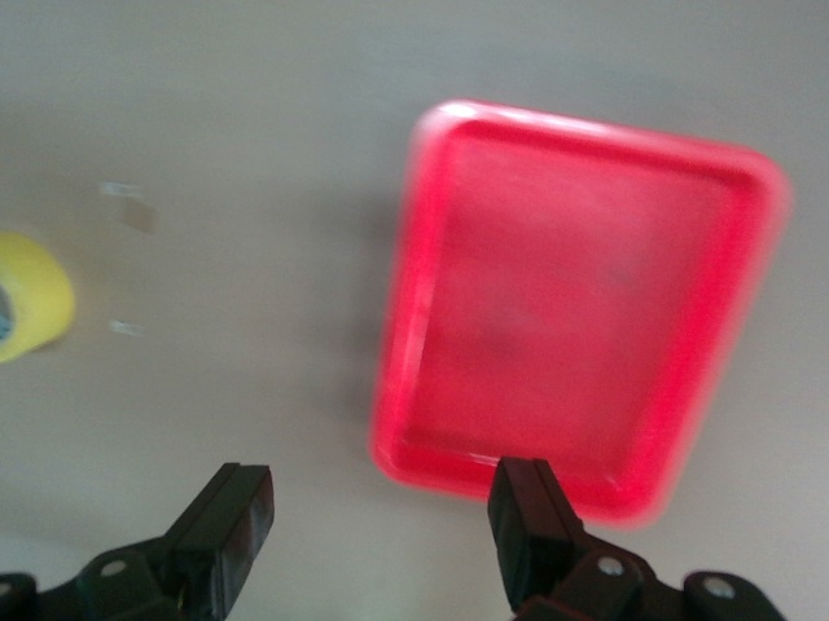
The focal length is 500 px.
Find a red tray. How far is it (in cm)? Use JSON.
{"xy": [570, 296], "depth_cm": 42.2}
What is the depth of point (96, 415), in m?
0.515
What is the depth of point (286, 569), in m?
0.554
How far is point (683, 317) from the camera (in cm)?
41.7
